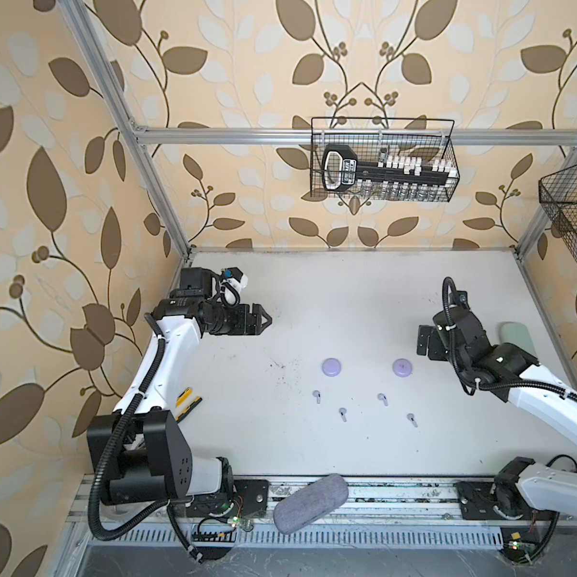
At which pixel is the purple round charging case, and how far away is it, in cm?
(331, 367), 94.1 cm
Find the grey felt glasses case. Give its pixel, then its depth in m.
(325, 494), 0.728 m
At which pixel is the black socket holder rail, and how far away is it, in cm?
(343, 169), 84.9 cm
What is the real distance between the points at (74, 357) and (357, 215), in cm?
83.9
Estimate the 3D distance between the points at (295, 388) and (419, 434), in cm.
32.4
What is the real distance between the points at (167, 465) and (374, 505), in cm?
50.5
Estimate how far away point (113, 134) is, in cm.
89.4
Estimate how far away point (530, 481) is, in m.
0.618
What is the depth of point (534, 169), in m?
1.012
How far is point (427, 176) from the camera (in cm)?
83.5
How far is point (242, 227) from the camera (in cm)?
119.1
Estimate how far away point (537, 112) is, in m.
0.898
